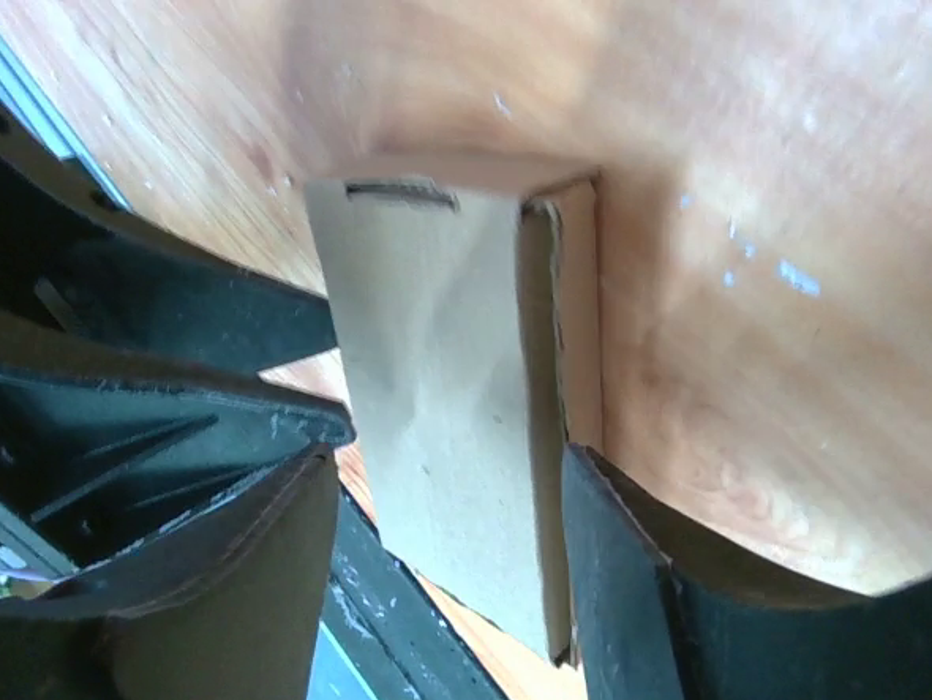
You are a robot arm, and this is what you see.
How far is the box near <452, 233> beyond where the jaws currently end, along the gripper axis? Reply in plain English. Around 38 mm to go.
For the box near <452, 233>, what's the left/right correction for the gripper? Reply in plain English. Estimate: 7 mm right.
